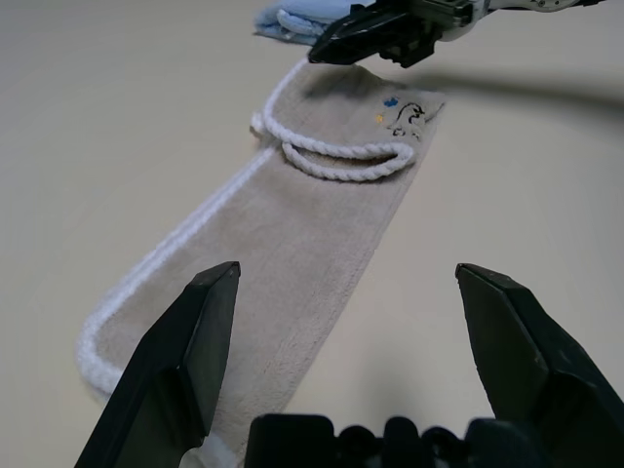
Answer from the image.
[request] What's the distance to the cloth @ (292, 234) from the camera position?
A) 14 centimeters B) 8 centimeters C) 46 centimeters D) 25 centimeters
[reply] D
[request] Estimate the distance from the camera to the point at (298, 301).
A) 22 centimeters B) 11 centimeters
[reply] A
[request] In this picture, how far from the camera is the point at (181, 90)?
A) 43 centimeters B) 14 centimeters C) 8 centimeters D) 24 centimeters
[reply] A
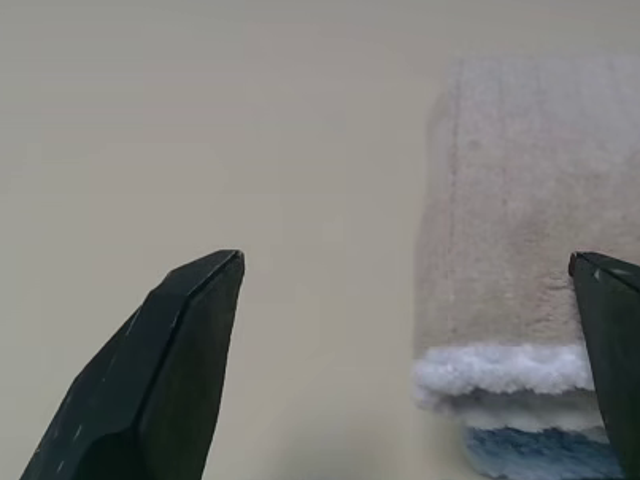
[request] What's the distance to the point at (219, 242) from the camera position?
A) 25 centimeters B) 12 centimeters
[reply] A
[request] Estimate the distance from the camera to the point at (418, 458).
A) 9 centimeters B) 5 centimeters C) 17 centimeters
[reply] C
[request] In this picture, how far from the camera is the point at (421, 162)?
A) 31 centimeters B) 61 centimeters C) 15 centimeters
[reply] A
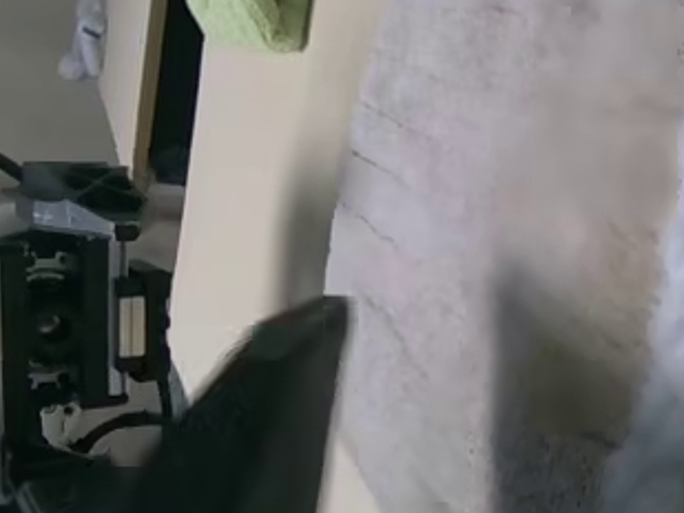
[request] What's the distance to the point at (605, 341) from the camera position?
A) 22 centimeters B) 48 centimeters C) 10 centimeters D) 5 centimeters
[reply] C
[request] Estimate the distance from the camera to the point at (240, 487).
A) 4 centimeters B) 5 centimeters C) 3 centimeters D) 8 centimeters
[reply] D
[request] In this picture, how far from the camera is the point at (175, 485)?
A) 8 centimeters B) 2 centimeters C) 3 centimeters D) 5 centimeters
[reply] A
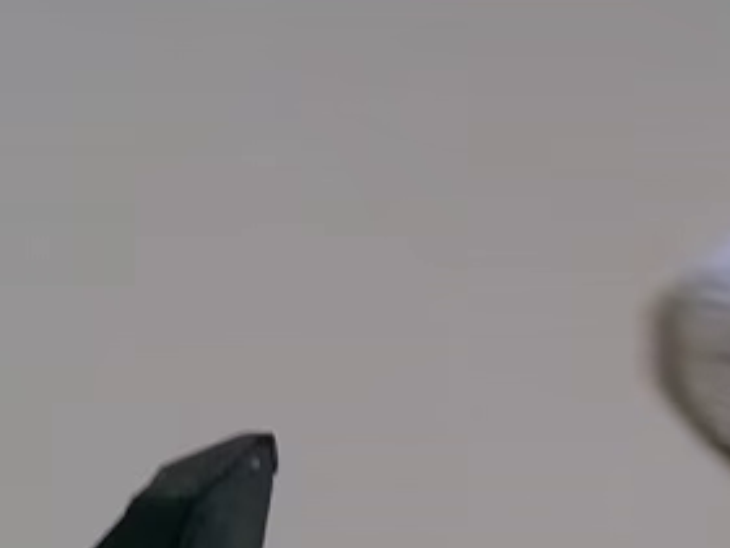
[request] What's the distance to the point at (650, 63) from the camera position?
A) 39 centimeters B) 176 centimeters C) 374 centimeters D) 82 centimeters
[reply] A
[request] Estimate the distance from the camera to the point at (370, 53).
A) 19 centimeters B) 38 centimeters
[reply] B
[request] In this picture, how far from the camera is the point at (261, 494)?
A) 11 centimeters B) 24 centimeters
[reply] A
